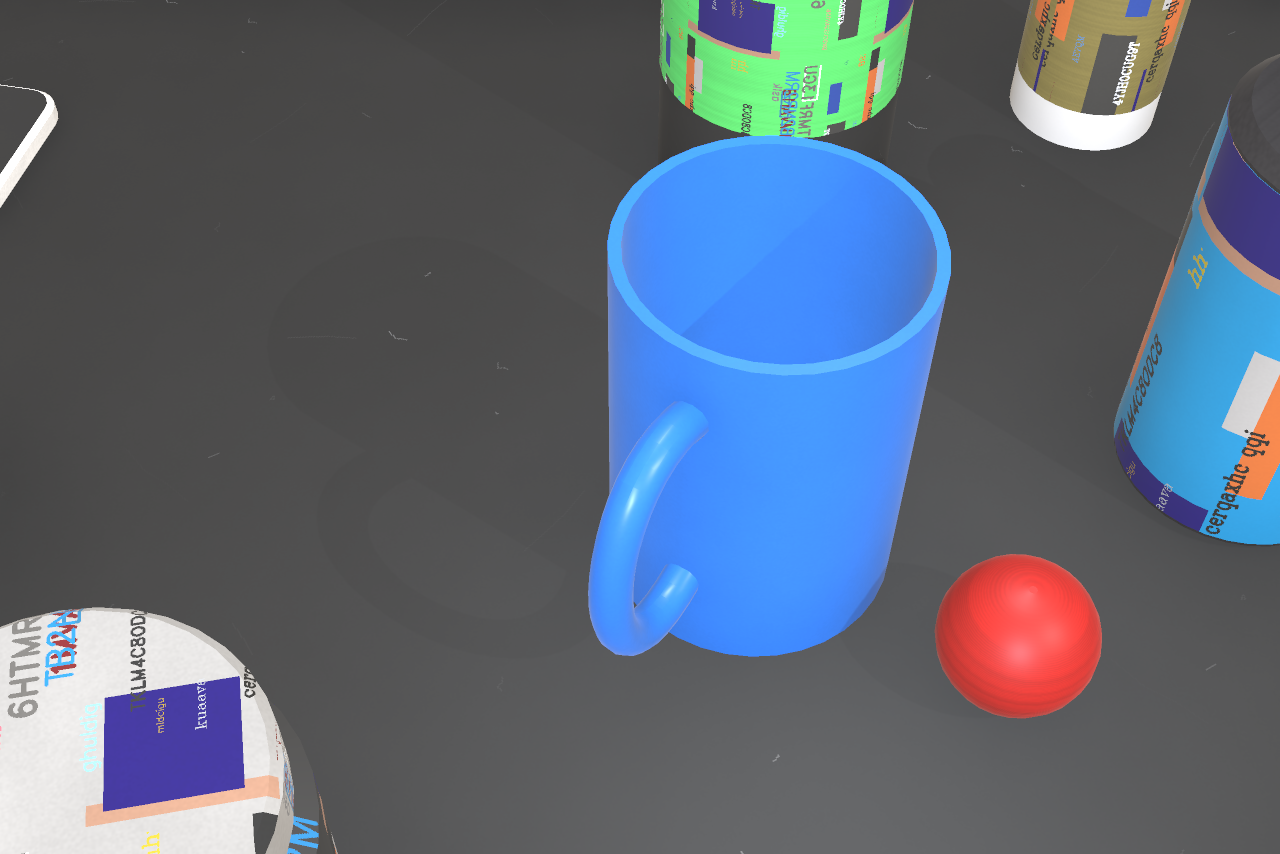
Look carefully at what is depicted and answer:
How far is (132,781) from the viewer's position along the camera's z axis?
266 millimetres

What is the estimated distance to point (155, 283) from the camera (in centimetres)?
50.1

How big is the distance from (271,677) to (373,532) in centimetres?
5.0

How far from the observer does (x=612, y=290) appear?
1.166ft

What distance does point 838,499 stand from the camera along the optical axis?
37.1cm

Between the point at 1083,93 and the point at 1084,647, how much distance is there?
22.0cm

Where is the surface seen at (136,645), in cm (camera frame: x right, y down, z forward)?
(-8.8, 3.8, 28.3)

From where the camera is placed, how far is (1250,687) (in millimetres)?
412

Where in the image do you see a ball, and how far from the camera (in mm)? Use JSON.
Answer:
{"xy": [1018, 636], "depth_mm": 379}

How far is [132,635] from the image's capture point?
0.28m

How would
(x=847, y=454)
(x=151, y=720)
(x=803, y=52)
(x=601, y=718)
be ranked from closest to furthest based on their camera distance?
1. (x=151, y=720)
2. (x=847, y=454)
3. (x=601, y=718)
4. (x=803, y=52)

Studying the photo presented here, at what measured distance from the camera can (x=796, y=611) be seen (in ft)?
1.32

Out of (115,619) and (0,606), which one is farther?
(0,606)

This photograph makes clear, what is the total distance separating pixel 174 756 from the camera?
269 millimetres

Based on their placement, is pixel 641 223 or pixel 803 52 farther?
pixel 803 52

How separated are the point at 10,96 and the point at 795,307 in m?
0.29

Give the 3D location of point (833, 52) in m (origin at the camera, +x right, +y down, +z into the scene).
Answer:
(0.055, -0.107, 0.464)

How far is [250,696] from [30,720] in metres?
0.04
